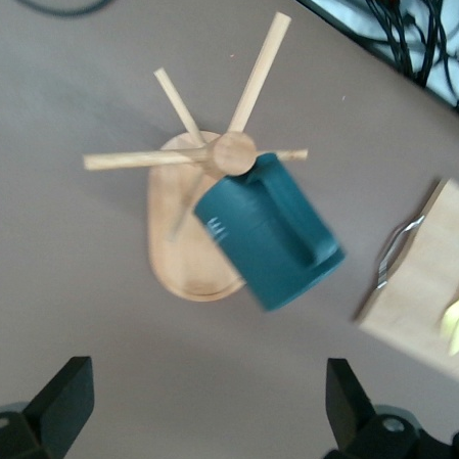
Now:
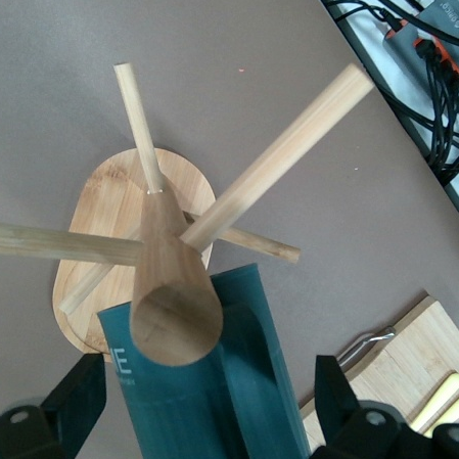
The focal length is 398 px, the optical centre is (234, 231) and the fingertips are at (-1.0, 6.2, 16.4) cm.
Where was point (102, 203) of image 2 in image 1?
[165, 184]
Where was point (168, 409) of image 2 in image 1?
[247, 236]
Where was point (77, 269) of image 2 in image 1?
[162, 230]
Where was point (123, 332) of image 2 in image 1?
[213, 199]
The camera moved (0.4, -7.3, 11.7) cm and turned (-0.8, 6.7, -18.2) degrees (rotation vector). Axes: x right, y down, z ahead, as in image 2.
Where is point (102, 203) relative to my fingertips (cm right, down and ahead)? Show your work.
Same point in image 1: (165, 184)
Lens distortion: small
Without the rotation = (165, 184) rotated by (0.8, -6.7, 18.2) degrees = (136, 150)
Parallax in y = 150 - 203 = -53 px
Pixels from centre = 150 - 231 = -81 px
Depth = (focal length * move down - pixels from centre * move ahead) / parallax = (398 * (-7.3) - (-81) * 11.7) / (-53) = (-2905.4 - (-947.7)) / (-53) = -1957.7 / (-53) = 36.9 cm
Right of the camera = (x - centre x) * depth / focal length = (102 - 234) * 36.9 / 398 = -12.2 cm
Down from the camera = (y - centre y) * depth / focal length = (203 - 231) * 36.9 / 398 = -2.6 cm
From the fingertips = (right, down, depth) - fingertips = (-12.2, -2.6, 36.9) - (-1.0, 6.2, 16.4) = (-11.2, -8.8, 20.5) cm
Is that point where the fingertips would close? no
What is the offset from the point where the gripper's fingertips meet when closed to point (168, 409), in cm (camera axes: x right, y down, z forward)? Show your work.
Same point in image 1: (247, 236)
Lens distortion: small
Without the rotation = (247, 236) rotated by (0.8, -6.7, 18.2) degrees = (200, 227)
Parallax in y = 227 - 409 = -182 px
Pixels from centre = 227 - 231 = -4 px
Depth = (focal length * move down - pixels from centre * move ahead) / parallax = (398 * (-7.3) - (-4) * 11.7) / (-182) = (-2905.4 - (-46.8)) / (-182) = -2858.6 / (-182) = 15.7 cm
Right of the camera = (x - centre x) * depth / focal length = (168 - 234) * 15.7 / 398 = -2.6 cm
Down from the camera = (y - centre y) * depth / focal length = (409 - 231) * 15.7 / 398 = 7.0 cm
From the fingertips = (right, down, depth) - fingertips = (-2.6, 7.0, 15.7) - (-1.0, 6.2, 16.4) = (-1.6, 0.8, -0.7) cm
Is that point where the fingertips would close? yes
